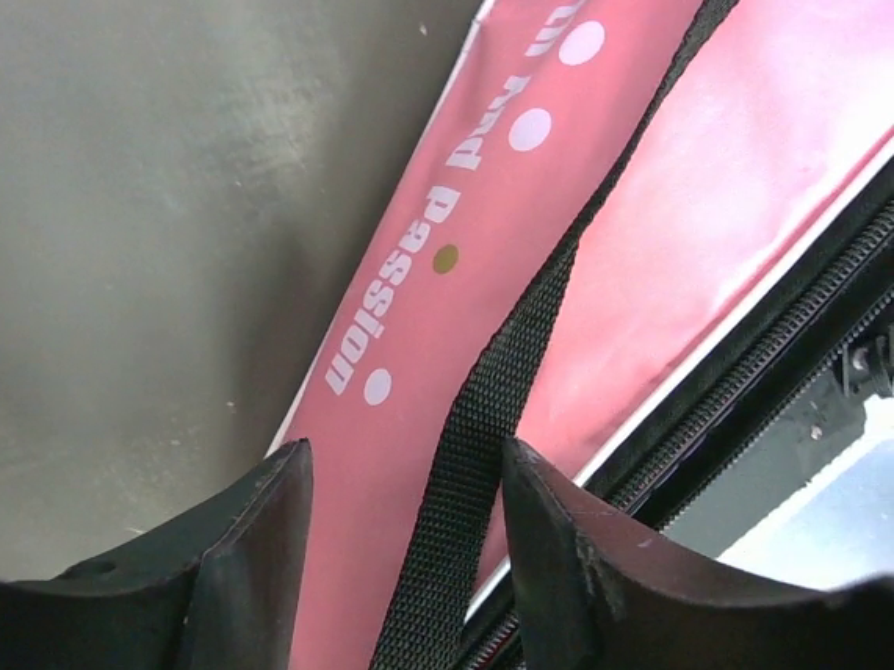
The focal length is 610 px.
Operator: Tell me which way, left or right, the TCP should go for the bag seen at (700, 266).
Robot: right
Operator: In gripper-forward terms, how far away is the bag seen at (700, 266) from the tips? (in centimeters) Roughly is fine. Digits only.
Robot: 2
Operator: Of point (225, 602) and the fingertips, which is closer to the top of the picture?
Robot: the fingertips
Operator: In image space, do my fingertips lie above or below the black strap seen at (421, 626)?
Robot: above
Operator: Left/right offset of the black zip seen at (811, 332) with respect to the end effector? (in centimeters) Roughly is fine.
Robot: 9 right
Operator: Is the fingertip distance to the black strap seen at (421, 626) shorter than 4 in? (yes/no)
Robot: yes
